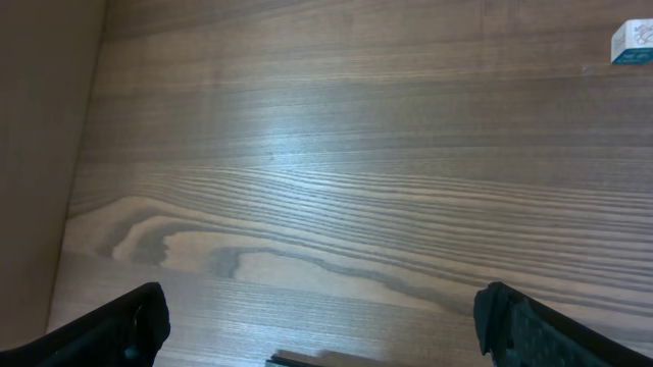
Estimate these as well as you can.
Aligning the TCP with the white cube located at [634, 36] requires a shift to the right.
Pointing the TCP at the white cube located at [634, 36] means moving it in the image up.
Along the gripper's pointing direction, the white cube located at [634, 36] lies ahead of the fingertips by twenty-eight centimetres.
